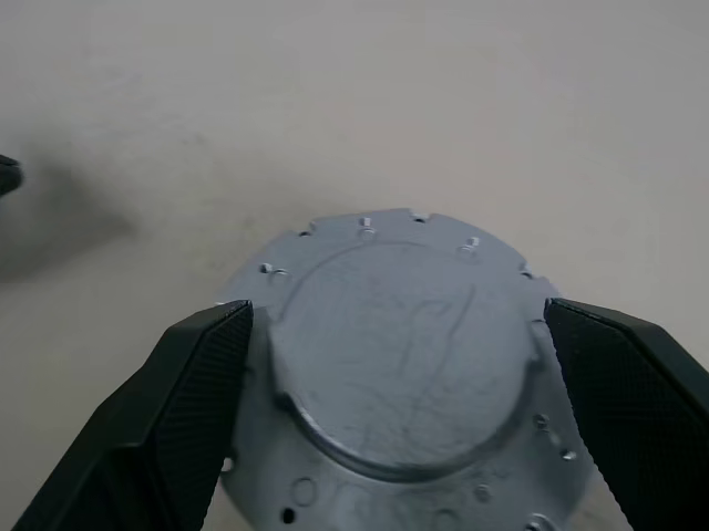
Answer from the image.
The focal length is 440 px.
Depth reading at point (250, 290) (mm)? Just the number. 105
whats closer to the camera point (520, 259) or point (246, 469) point (246, 469)
Say whether point (353, 288) is located less than 200 mm from the camera that shot this. Yes
Report the point-to-point distance between point (520, 259) and point (250, 290). Give it in mm. Just the number. 66
Q: distance between point (246, 469) and point (67, 175) (mm)? Just the number. 161
